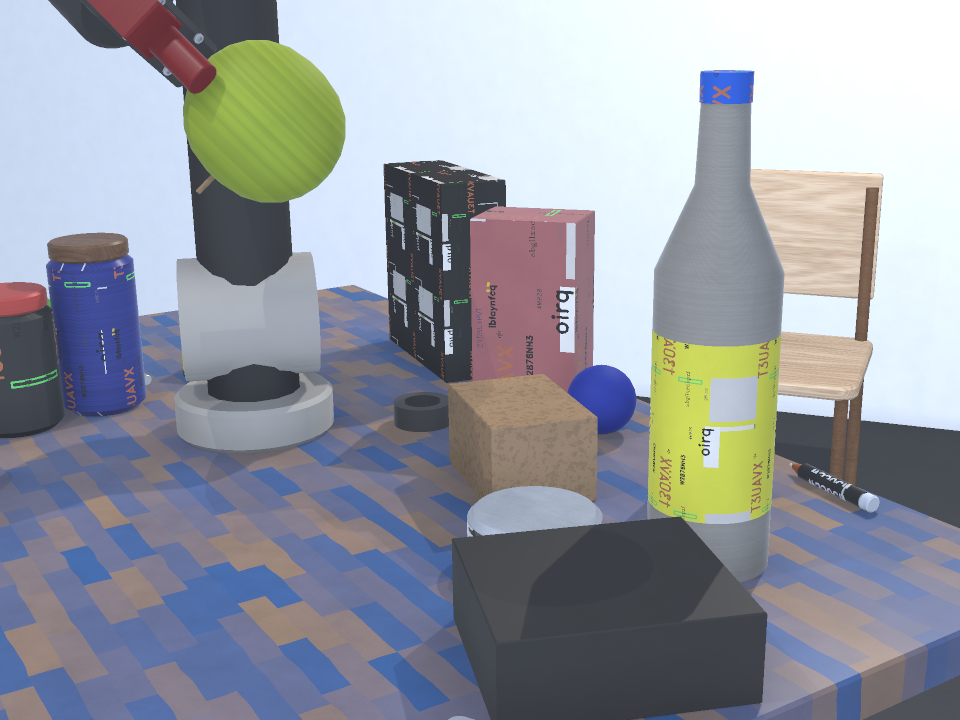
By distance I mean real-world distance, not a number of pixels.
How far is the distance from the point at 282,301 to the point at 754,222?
40.7cm

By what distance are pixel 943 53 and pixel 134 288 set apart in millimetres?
2875

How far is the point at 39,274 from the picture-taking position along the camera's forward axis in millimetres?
4764

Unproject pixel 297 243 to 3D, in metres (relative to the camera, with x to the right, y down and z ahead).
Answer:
(-0.647, -0.413, 4.274)

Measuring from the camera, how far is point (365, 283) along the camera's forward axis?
4.212m

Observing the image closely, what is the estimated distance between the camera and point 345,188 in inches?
163.08

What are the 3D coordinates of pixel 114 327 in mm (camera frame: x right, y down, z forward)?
(-312, -28, 1031)

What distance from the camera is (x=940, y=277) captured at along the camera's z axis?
348.2cm

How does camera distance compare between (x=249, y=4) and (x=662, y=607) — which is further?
(x=249, y=4)

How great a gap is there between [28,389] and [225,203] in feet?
0.767

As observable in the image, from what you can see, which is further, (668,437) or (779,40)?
(779,40)

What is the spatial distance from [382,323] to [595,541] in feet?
2.324

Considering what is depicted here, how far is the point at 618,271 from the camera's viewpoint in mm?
3848

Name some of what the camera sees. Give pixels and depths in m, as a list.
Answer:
- box (605, 623): 0.584 m

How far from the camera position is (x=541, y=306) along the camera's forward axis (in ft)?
3.317

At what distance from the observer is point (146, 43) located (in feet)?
1.674

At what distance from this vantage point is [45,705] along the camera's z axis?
0.614 meters

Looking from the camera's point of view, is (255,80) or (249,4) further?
(249,4)
